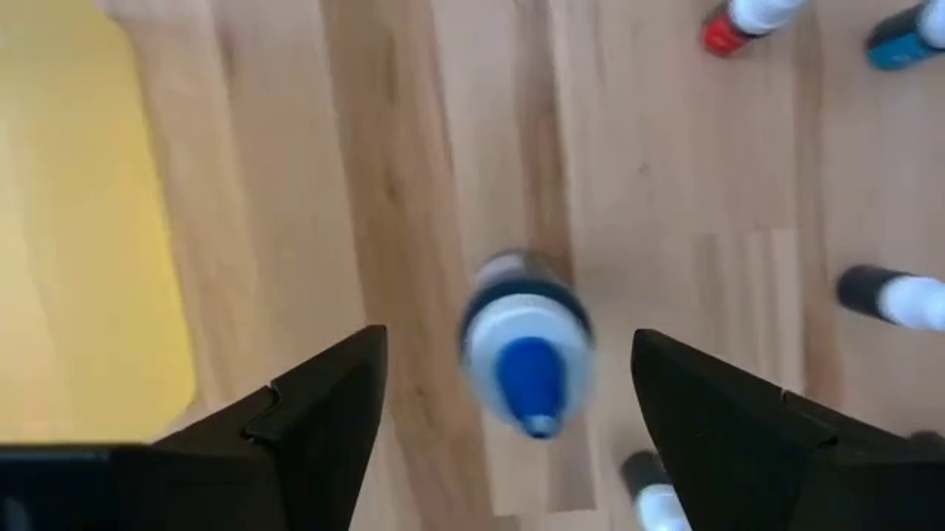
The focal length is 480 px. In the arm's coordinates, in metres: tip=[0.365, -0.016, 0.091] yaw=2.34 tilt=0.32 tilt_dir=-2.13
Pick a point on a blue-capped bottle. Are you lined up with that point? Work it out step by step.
Blue-capped bottle: pixel (532, 362)
Spot straight below the gripper: (520, 352)
Offset right in the picture ≈ 0.003 m
Offset up in the picture ≈ 0.001 m
Picture right, in the arm's axes = (cos(yaw), sin(yaw)) = (cos(2.34), sin(2.34)) = (-0.696, 0.718)
Picture up, in the arm's axes = (-sin(yaw), cos(yaw)) = (-0.718, -0.696)
Move = offset right · picture right + offset up · picture up = 0.003 · (-0.696, 0.718) + 0.001 · (-0.718, -0.696) = (-0.003, 0.001) m
Goal = tip + move = (0.365, -0.016) + (-0.003, 0.001) = (0.362, -0.015) m
Distance to move = √((-0.003)² + 0.001²) = 0.003 m
Lined up (within 0.02 m)? 0.003 < 0.02, so yes
